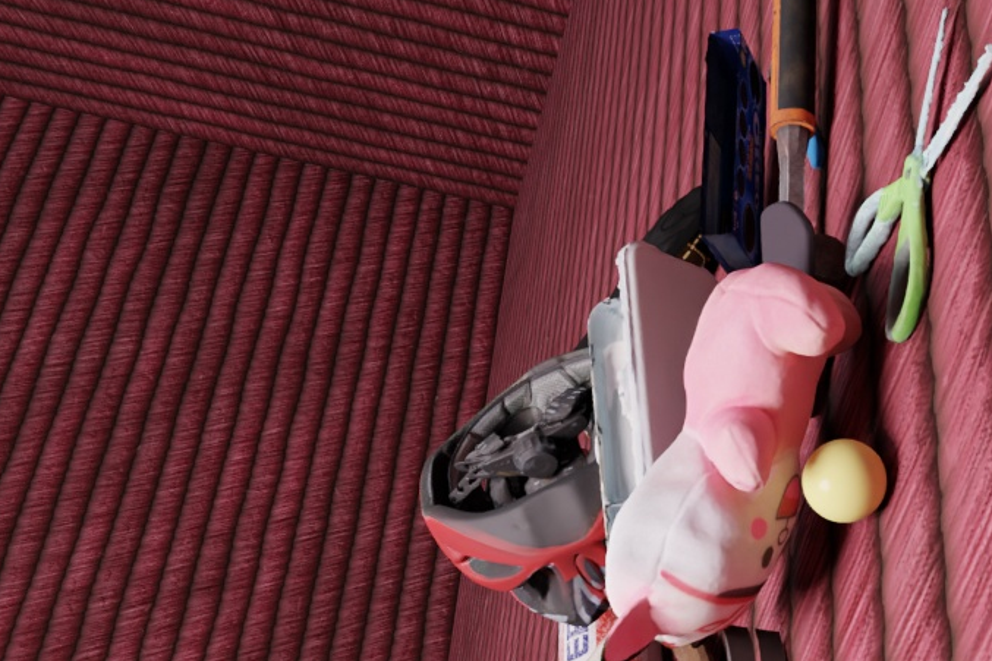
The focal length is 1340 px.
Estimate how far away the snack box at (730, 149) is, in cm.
93.7
